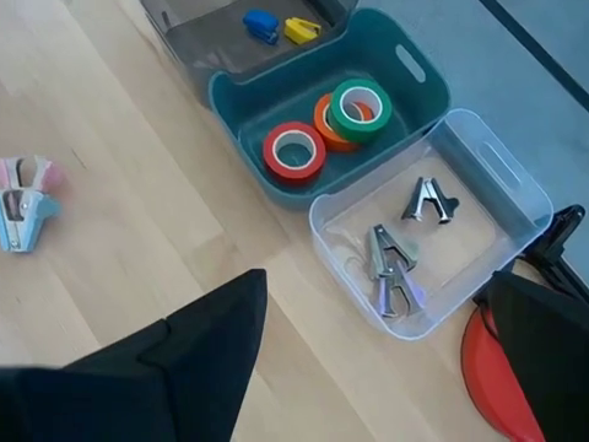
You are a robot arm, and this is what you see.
If this photo were rotated 90 degrees clockwise, would the teal staple remover at pixel [19, 206] end up below or above the blue staple remover at pixel [261, 23]?
Answer:
above
To pan the camera from the teal staple remover at pixel [19, 206] toward the blue staple remover at pixel [261, 23], which way should it turn, right or left?
Answer:
right
